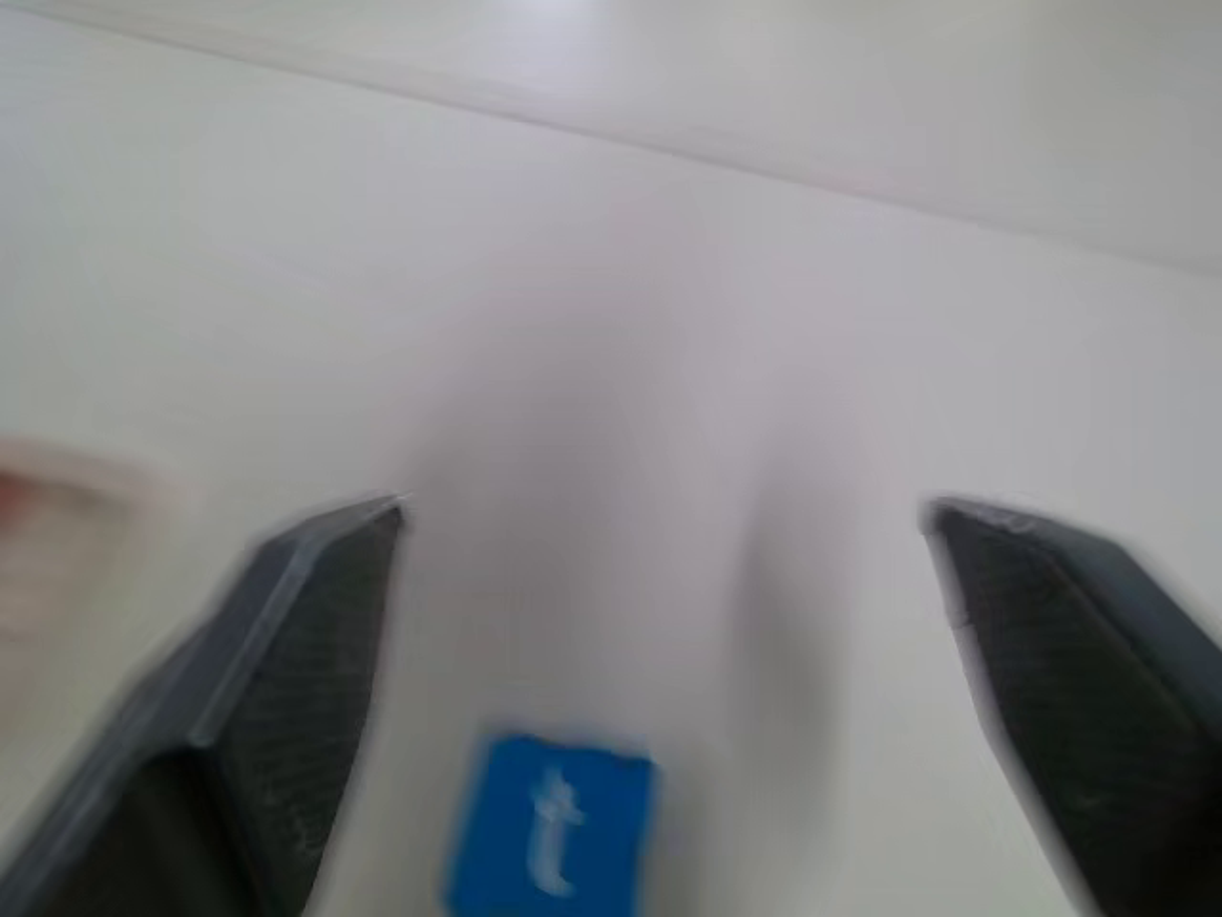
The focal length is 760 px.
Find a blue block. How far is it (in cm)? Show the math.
Position in the image: (554, 835)
Edge pixels: (468, 822), (640, 849)
Apparent span = sqrt((640 - 468)^2 + (849 - 822)^2) = 174 px
Actual span ≈ 2.9 cm
Depth = focal length * actual span / apparent span = 760 * 2.9 / 174 = 12.7 cm
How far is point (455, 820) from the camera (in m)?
0.124
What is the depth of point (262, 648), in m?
0.062
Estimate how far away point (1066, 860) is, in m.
0.073
